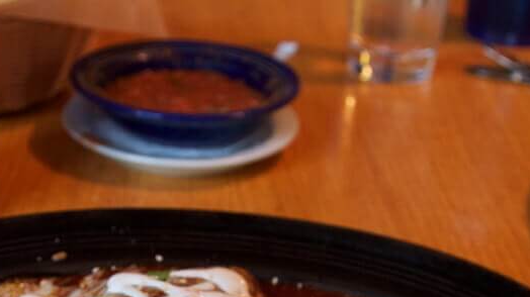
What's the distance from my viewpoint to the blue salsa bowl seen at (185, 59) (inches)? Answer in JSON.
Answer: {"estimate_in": 35.7}
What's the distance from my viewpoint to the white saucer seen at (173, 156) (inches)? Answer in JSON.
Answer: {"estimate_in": 33.0}
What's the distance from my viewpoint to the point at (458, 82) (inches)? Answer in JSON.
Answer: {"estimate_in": 40.1}
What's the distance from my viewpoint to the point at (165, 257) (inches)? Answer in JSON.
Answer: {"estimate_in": 27.6}
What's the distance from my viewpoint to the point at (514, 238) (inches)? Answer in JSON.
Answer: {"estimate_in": 31.5}
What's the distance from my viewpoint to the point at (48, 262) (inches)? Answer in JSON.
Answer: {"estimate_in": 27.3}
